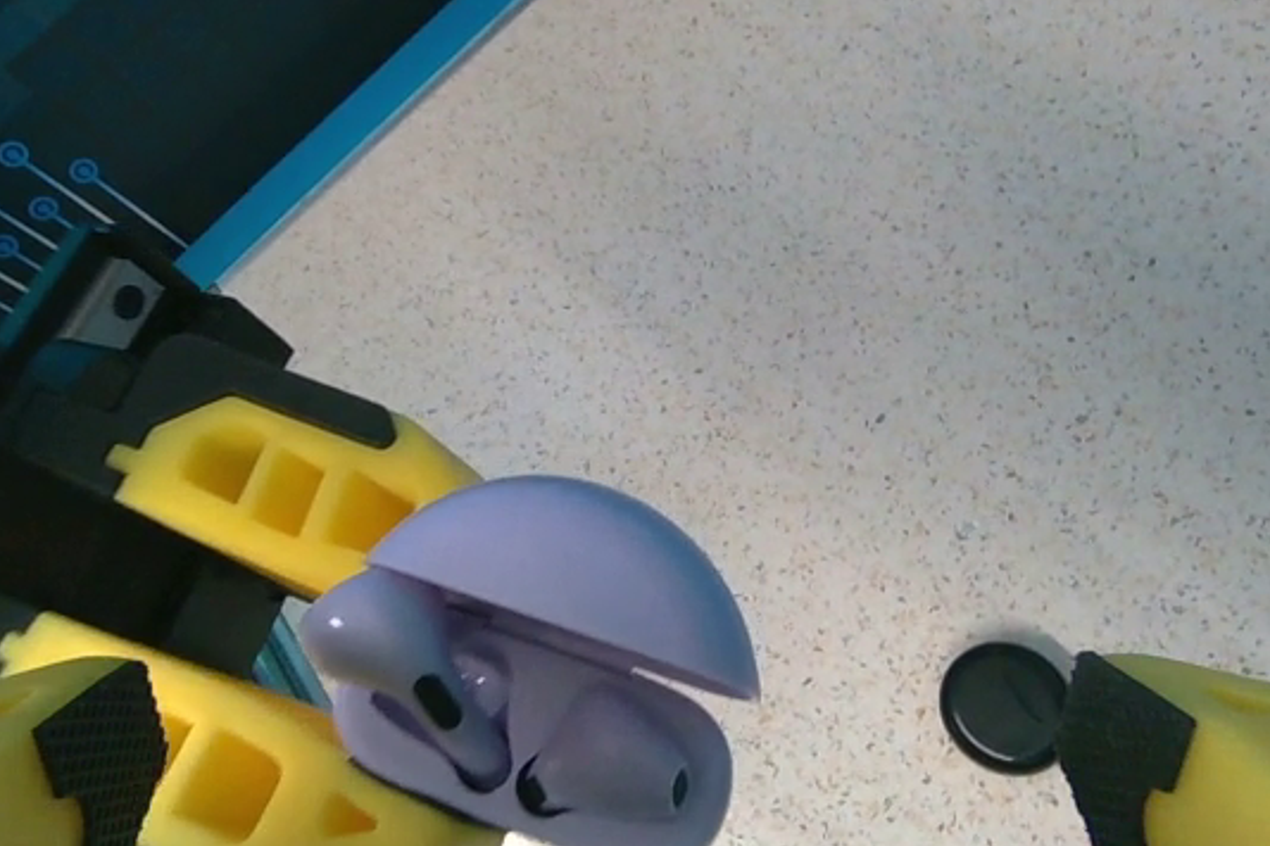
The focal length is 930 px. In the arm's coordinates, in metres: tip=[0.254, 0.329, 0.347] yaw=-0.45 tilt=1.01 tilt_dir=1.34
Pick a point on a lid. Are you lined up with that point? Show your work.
Lid: at (576, 566)
Spot straight below the gripper: (640, 717)
Gap right in the image ≈ -0.002 m
Gap up in the image ≈ 0.013 m
Image right, in the arm's axes = (cos(yaw), sin(yaw)) = (cos(-0.45), sin(-0.45)) = (0.900, -0.435)
Image up, in the arm's axes = (-sin(yaw), cos(yaw)) = (0.435, 0.900)
Move = gap right * image right + gap up * image up = -0.002 * (0.900, -0.435) + 0.013 * (0.435, 0.900) = (0.004, 0.013) m
Target = tip + move = (0.254, 0.329) + (0.004, 0.013) = (0.258, 0.342) m
Distance to move = sqrt(0.004^2 + 0.013^2) = 0.014 m
Lined up (within 0.02 m)? 0.014 < 0.02, so yes
